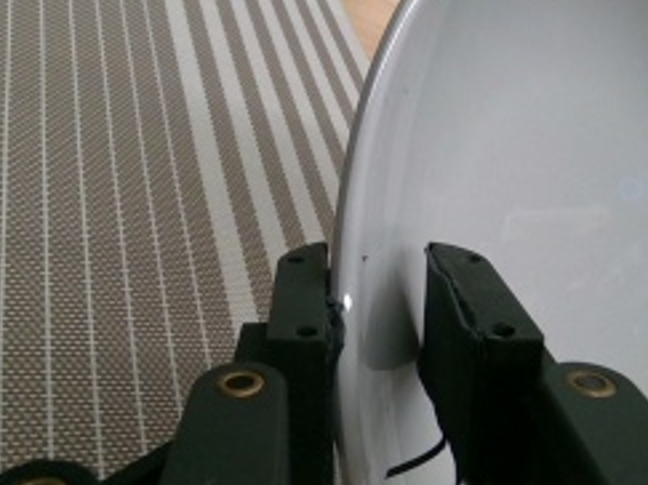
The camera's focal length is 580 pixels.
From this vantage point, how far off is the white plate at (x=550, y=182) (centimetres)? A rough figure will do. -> 17
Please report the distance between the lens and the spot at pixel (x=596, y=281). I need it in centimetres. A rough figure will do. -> 17
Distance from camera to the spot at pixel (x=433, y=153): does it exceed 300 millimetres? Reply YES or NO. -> NO.
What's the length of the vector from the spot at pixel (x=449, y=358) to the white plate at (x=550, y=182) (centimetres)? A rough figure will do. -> 10
